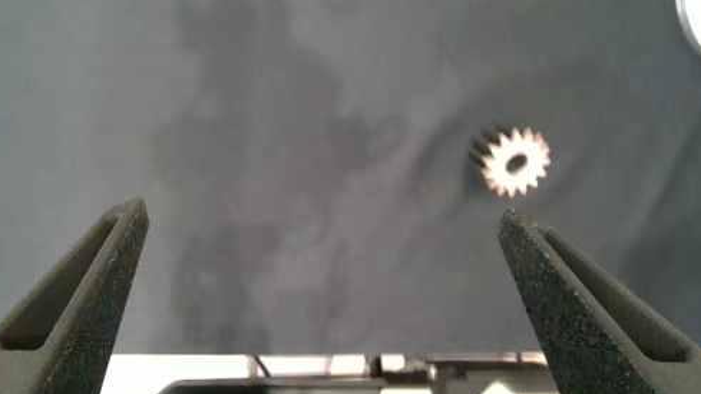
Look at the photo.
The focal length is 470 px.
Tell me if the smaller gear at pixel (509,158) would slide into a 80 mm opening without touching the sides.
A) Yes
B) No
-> A
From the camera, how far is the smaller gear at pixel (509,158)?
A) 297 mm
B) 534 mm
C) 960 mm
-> A
